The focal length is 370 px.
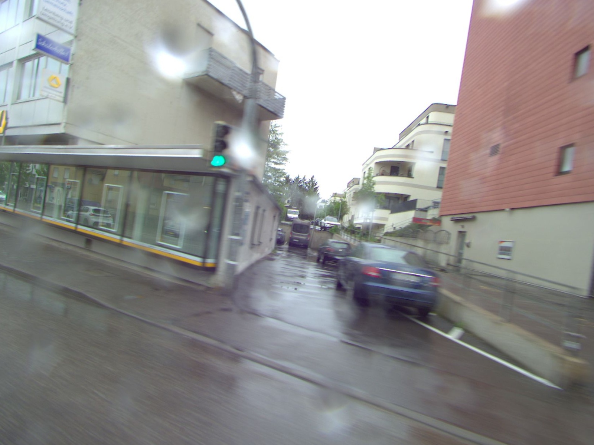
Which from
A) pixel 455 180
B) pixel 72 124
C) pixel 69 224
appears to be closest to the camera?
pixel 69 224

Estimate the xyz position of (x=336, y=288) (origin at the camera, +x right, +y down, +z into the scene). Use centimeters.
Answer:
(117, 191, 1092)

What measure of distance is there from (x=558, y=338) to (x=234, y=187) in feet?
22.0

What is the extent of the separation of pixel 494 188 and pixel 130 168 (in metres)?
18.4

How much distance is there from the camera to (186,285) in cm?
805

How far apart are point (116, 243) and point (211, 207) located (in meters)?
3.58

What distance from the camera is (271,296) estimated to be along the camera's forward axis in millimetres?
7976

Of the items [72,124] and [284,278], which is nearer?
[284,278]

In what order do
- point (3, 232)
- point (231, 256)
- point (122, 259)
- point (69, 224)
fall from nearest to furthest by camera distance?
1. point (231, 256)
2. point (122, 259)
3. point (69, 224)
4. point (3, 232)

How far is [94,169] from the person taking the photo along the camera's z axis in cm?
1051

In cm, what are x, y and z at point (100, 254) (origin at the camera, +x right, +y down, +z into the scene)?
(-585, 92, 1059)

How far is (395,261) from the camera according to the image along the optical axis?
808 cm

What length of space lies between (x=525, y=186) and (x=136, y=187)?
657 inches

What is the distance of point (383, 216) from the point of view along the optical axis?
139 feet

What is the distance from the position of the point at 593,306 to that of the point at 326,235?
27.4 meters

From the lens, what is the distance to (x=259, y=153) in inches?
789

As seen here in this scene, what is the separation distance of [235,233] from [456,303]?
4941 mm

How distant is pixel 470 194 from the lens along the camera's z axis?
75.4 ft

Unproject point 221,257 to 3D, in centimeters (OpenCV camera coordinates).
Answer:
(-166, 75, 789)

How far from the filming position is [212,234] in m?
9.14

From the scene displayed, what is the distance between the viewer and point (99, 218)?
485 inches

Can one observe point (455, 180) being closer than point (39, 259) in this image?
No

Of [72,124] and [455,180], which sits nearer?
[72,124]
